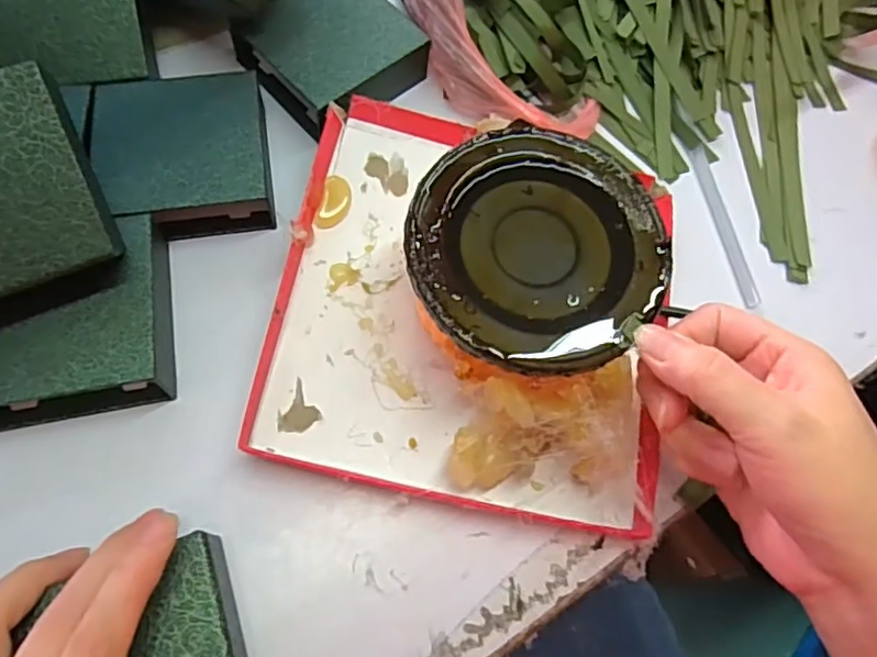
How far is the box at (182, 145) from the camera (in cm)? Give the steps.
Opposite edges: (89, 155), (269, 155)
Actual span ≈ 10.3 cm
Apparent span = 269 - 89 = 180 px
Focal length ≈ 650 px
Depth = focal length × actual span / apparent span = 650 × 10.3 / 180 = 37.2 cm
